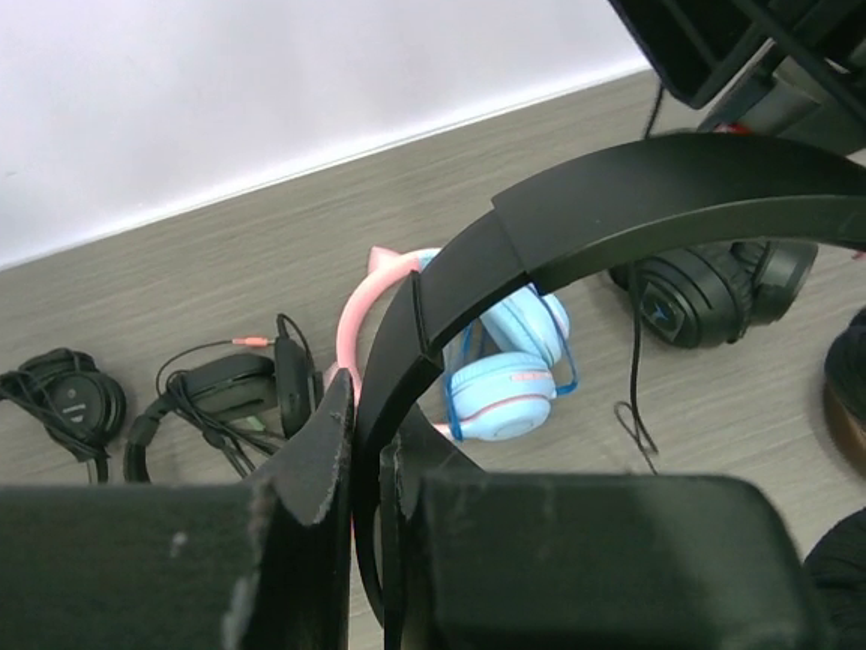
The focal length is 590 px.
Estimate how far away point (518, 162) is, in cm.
63.6
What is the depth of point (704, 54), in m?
0.127
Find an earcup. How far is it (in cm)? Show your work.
Position in the image: (503, 391)
Edges: (455, 412), (552, 379)
Apparent size = √((552 − 455)² + (412 − 379)²) = 102 px
Physical size ≈ 8.2 cm
Depth = focal length × physical size ÷ apparent size = 590 × 8.2 ÷ 102 = 47.4 cm
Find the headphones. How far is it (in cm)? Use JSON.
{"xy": [704, 293], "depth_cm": 45.3}
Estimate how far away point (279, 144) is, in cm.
63.4
